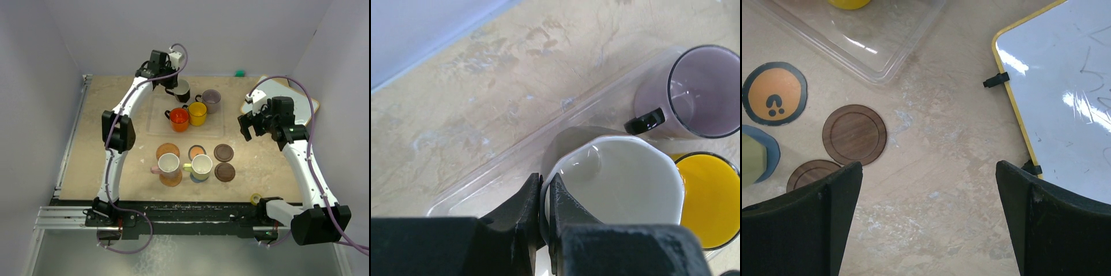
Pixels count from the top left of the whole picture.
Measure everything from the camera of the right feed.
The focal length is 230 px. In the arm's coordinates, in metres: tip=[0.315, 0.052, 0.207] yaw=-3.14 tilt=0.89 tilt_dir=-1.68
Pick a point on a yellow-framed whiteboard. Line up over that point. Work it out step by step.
Yellow-framed whiteboard: at (1065, 86)
Spot straight below the gripper: (910, 150)
Offset right in the image ≈ 0.205 m
Offset up in the image ≈ 0.089 m
Image right, in the arm's axes = (cos(yaw), sin(yaw)) = (cos(-3.14), sin(-3.14)) = (-1.000, -0.002)
Image up, in the arm's axes = (-sin(yaw), cos(yaw)) = (0.002, -1.000)
Move = offset right × image right + offset up × image up = 0.205 × (-1.000, -0.002) + 0.089 × (0.002, -1.000) = (-0.205, -0.089) m
Target = tip + move = (0.315, 0.052) + (-0.205, -0.089) = (0.110, -0.037) m
Distance to move = √((-0.205)² + (-0.089)²) = 0.223 m
Already lined up (within 0.02 m)? 0.223 ≥ 0.02, so no
